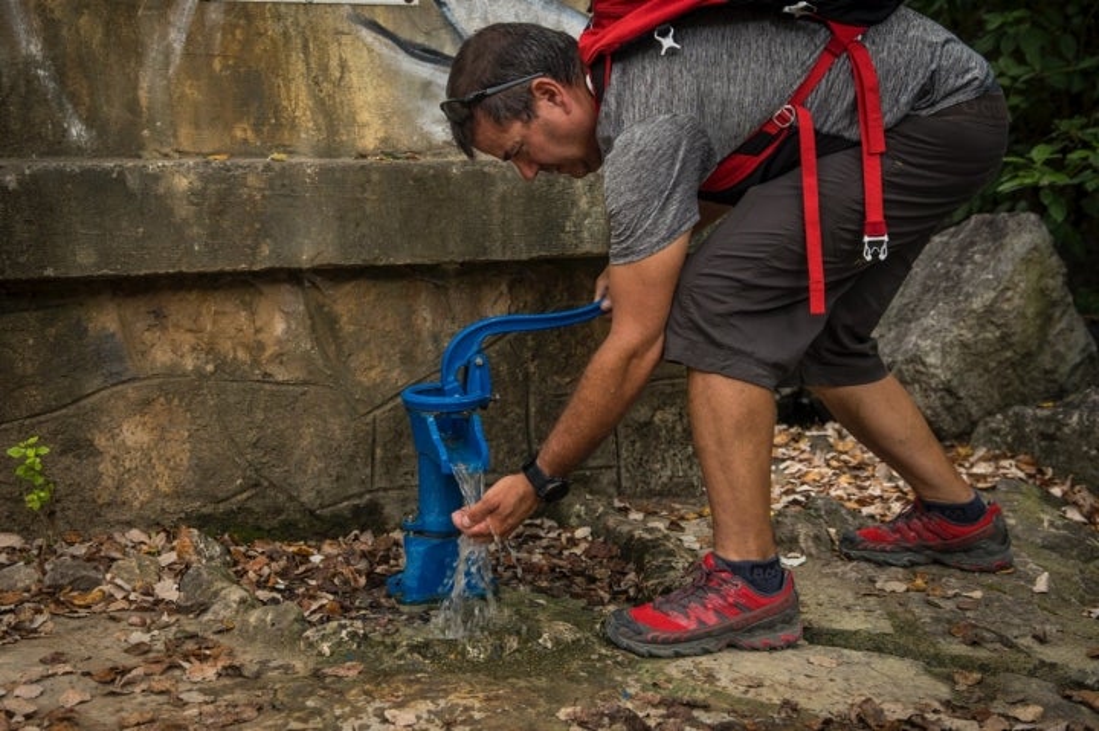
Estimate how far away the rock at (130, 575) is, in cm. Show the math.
Edge pixels: (108, 572), (159, 572)
Actual span ~ 13.0 cm
Apparent span = 159 - 108 = 51 px
Focal length ~ 1370 px
Depth = focal length * actual span / apparent span = 1370 * 13.0 / 51 = 349.2 cm
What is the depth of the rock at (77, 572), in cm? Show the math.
Edge pixels: (45, 575), (103, 575)
Actual span ~ 14.5 cm
Apparent span = 103 - 45 = 58 px
Depth = focal length * actual span / apparent span = 1370 * 14.5 / 58 = 342.5 cm
